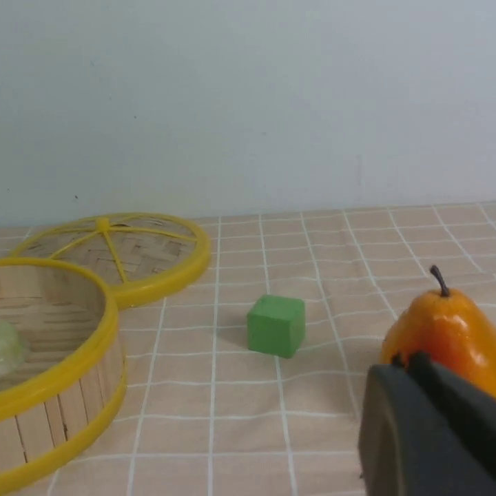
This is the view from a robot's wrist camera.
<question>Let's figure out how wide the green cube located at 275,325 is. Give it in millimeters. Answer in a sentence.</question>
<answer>The width of the green cube located at 275,325 is 48 millimeters.</answer>
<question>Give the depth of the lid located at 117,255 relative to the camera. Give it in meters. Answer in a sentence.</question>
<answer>The z-distance from the camera to the lid located at 117,255 is 0.626 meters.</answer>
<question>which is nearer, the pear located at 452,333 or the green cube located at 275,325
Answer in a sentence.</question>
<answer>The nearer to the camera, of the pear located at 452,333 and the green cube located at 275,325, is the pear.</answer>
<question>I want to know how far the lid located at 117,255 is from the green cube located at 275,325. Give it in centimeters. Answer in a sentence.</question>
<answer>The real-world distance between the lid located at 117,255 and the green cube located at 275,325 is approximately 20.7 centimeters.</answer>
